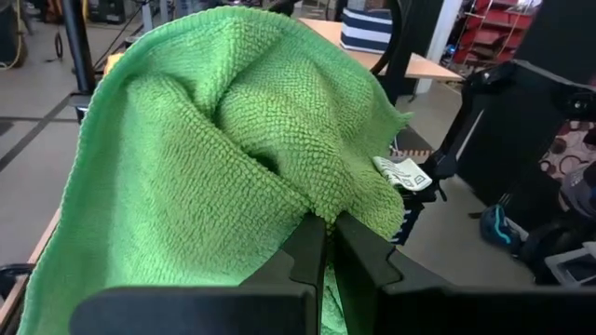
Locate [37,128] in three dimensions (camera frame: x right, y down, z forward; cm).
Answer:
(-224.2, -35.7, 254.5)

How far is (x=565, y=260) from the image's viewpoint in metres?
1.31

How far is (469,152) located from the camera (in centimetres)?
269.2

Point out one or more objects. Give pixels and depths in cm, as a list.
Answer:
- green towel (328, 207): 9.9 cm

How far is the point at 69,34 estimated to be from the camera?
84.5 centimetres

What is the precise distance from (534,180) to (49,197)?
3326 millimetres

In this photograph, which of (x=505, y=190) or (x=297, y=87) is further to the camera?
(x=505, y=190)

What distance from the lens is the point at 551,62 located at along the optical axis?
206.7 cm

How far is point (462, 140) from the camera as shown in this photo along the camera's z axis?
79.4 centimetres

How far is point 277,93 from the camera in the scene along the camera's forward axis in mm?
112

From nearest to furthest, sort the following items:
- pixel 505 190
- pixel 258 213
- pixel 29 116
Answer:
pixel 258 213
pixel 505 190
pixel 29 116

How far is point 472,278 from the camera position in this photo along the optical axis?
1.81 m

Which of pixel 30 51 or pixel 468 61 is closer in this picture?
pixel 30 51

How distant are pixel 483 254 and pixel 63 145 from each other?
324.1 cm

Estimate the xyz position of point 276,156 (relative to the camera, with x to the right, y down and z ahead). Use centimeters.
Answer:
(-0.8, -0.5, 10.3)

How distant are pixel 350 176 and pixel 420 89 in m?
5.42

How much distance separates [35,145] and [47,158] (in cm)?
23.3

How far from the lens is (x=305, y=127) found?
10.3 centimetres
